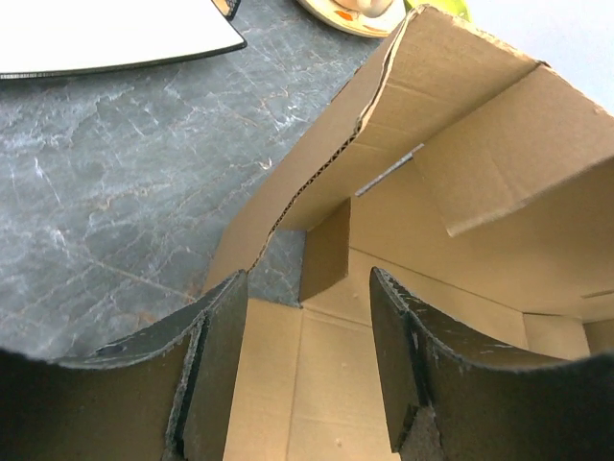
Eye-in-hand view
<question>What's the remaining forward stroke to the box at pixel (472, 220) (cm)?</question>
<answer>approximately 2.5 cm</answer>
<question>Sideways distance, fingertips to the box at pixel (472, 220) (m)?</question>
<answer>0.070 m right</answer>
